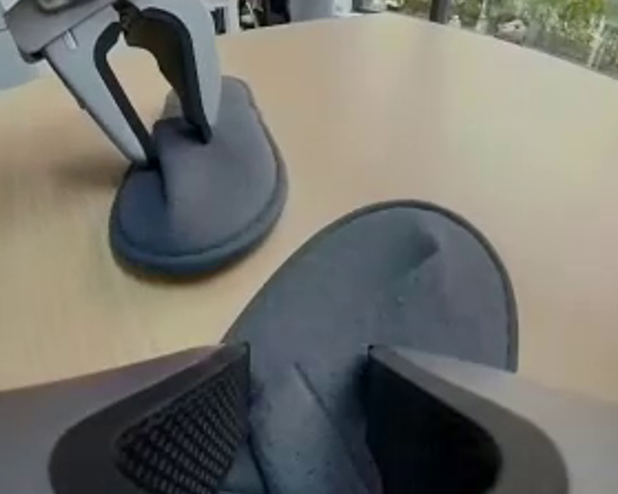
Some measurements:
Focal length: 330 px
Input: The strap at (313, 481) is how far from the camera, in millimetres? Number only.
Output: 93
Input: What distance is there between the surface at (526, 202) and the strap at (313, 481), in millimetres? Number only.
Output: 204
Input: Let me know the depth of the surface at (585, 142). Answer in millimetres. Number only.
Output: 258
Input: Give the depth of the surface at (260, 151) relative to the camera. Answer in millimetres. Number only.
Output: 203
